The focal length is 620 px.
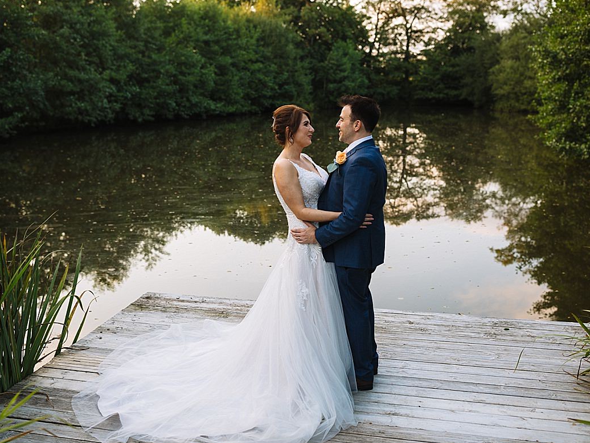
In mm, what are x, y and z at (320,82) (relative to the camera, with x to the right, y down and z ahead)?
(1677, -9196, 40841)

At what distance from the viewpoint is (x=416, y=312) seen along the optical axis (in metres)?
4.87

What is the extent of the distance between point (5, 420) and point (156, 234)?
592 centimetres

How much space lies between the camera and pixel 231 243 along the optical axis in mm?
8446

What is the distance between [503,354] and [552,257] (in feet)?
13.5

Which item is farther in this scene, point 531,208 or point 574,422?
point 531,208

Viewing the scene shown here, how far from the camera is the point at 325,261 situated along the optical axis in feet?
11.5

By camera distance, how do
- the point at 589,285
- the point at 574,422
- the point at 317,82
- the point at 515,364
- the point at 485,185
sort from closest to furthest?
the point at 574,422 → the point at 515,364 → the point at 589,285 → the point at 485,185 → the point at 317,82

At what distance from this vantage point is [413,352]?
4113 millimetres

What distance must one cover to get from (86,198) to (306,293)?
9014 mm

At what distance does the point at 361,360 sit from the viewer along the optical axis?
11.5 feet

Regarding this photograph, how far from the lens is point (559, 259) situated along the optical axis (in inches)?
298

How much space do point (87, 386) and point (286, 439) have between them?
4.16 feet

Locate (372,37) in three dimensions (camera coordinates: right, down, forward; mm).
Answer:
(5454, -12868, 43296)

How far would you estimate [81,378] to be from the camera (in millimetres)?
3701

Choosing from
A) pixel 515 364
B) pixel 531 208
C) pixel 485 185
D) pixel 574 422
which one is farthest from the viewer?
pixel 485 185

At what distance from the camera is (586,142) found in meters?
12.9

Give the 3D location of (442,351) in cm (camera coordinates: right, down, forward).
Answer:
(98, 86, 412)

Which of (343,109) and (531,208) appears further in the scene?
(531,208)

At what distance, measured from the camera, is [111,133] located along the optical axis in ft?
78.2

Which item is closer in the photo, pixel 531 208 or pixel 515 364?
pixel 515 364

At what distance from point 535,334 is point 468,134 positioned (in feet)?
65.9

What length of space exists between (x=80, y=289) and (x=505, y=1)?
38348mm
